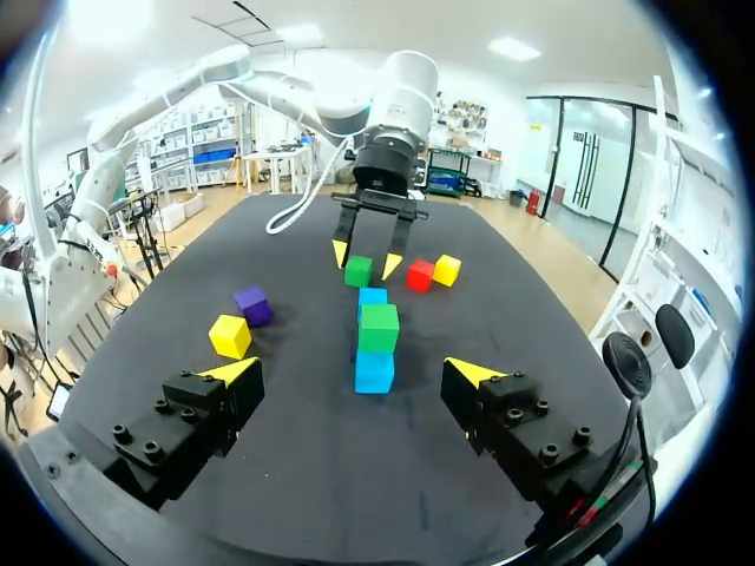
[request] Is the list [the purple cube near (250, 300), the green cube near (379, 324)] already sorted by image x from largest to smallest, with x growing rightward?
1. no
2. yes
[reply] 1
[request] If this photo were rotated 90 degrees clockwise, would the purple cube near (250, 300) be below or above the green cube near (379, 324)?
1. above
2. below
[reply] 1
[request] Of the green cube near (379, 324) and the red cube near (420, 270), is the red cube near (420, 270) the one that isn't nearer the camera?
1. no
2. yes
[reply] 2
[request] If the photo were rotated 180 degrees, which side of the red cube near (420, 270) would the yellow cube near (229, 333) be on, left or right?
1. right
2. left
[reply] 1
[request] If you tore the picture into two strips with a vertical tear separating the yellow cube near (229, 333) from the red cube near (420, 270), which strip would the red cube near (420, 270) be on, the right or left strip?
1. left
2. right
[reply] 2
